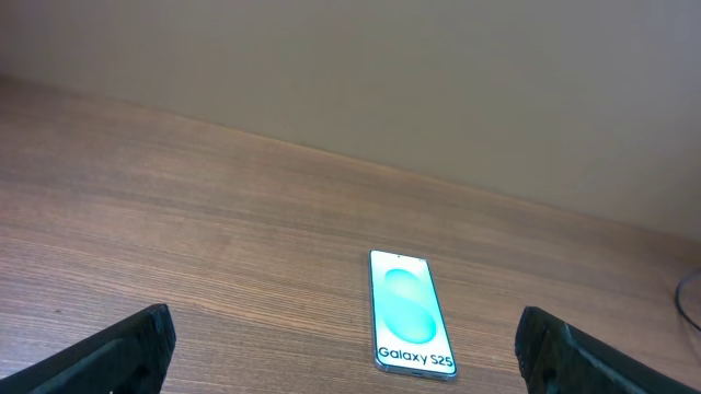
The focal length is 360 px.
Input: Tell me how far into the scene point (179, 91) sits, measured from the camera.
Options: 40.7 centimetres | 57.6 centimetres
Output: 57.6 centimetres
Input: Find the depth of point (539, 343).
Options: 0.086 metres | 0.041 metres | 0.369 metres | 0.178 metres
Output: 0.086 metres
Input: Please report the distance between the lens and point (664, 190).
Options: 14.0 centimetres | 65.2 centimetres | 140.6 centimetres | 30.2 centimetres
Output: 65.2 centimetres
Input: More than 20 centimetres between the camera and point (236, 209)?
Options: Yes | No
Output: Yes
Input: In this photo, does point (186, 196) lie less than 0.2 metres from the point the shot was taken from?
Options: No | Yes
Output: No
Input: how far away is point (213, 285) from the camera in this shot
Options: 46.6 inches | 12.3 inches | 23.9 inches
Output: 12.3 inches
